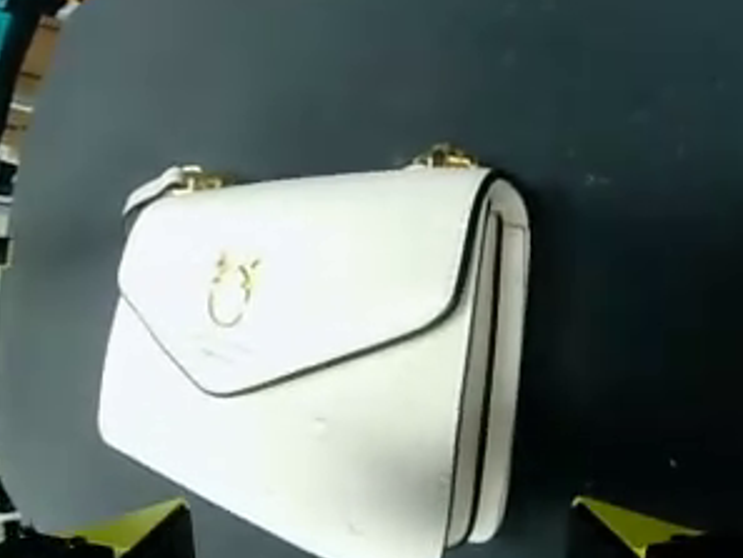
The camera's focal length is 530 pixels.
**Question:** How wide is the white bag at [313, 351], so I know how far to open the claw?
**Answer:** 5.2 inches.

